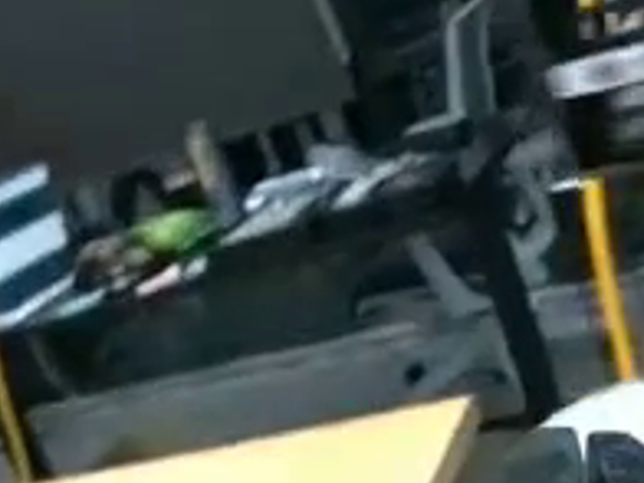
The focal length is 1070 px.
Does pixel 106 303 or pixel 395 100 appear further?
pixel 395 100

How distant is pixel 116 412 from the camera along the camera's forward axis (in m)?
3.55

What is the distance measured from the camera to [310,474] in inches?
34.98

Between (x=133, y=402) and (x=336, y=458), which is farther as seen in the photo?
(x=133, y=402)

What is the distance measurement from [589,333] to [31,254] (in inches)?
51.94

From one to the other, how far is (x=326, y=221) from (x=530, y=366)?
1.996ft

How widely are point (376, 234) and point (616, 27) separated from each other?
1.51 meters

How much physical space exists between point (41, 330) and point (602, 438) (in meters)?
2.02

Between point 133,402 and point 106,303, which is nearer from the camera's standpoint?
point 106,303

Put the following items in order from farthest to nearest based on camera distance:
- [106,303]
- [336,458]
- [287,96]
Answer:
[287,96] > [106,303] > [336,458]

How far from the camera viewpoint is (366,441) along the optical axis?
90.2 cm

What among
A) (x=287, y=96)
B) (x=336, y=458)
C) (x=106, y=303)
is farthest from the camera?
(x=287, y=96)

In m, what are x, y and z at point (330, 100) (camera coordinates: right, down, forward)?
(0.035, -0.434, 3.341)

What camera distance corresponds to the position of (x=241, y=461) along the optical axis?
96.8 cm

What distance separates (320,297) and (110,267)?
48.46 inches

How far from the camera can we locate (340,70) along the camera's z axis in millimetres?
3310

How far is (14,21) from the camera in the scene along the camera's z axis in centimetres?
354.0

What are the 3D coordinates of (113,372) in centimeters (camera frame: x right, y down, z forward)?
(-70.0, 45.3, 373.4)

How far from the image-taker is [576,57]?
0.895 feet

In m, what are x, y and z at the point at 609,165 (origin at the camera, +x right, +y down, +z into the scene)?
(0.077, -0.020, 0.277)

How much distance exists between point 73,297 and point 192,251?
26.0cm

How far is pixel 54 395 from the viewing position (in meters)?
3.82

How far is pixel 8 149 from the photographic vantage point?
3.67m
